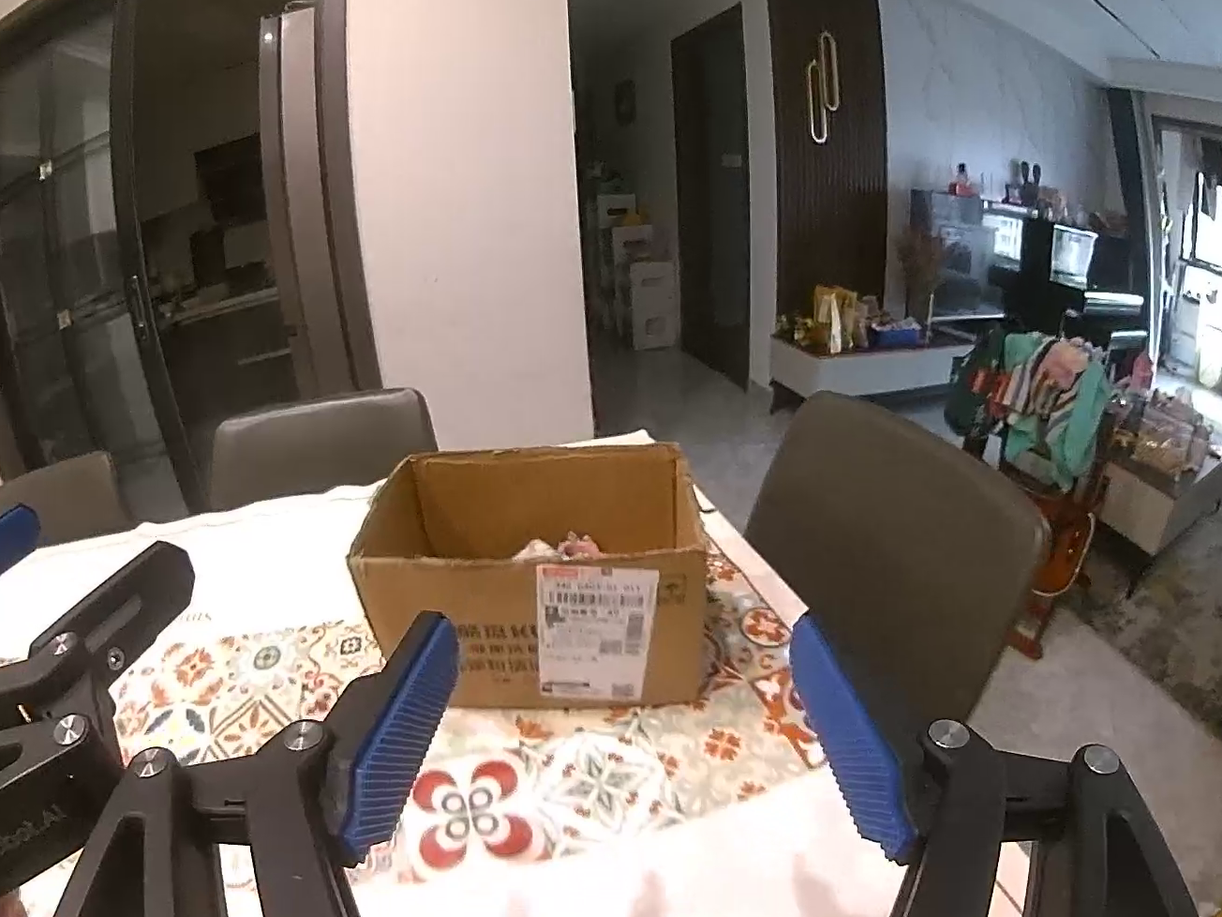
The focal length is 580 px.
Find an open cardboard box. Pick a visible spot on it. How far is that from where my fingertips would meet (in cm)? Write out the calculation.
Where the fingertips would meet: pixel (625, 623), depth ~ 12.9 cm
Open cardboard box: pixel (534, 587), depth ~ 33.8 cm
Ahead = object depth - fingertip depth = 33.8 - 12.9 = 20.9 cm
Right of the fingertips ~ -5.2 cm
Down from the fingertips ~ 3.7 cm
Distance = sqrt(ahead**2 + right**2 + down**2) = sqrt(20.9**2 + (-5.2)**2 + 3.7**2) = 21.9 cm
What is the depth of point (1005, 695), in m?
1.09
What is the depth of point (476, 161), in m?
1.30
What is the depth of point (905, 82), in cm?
219.2
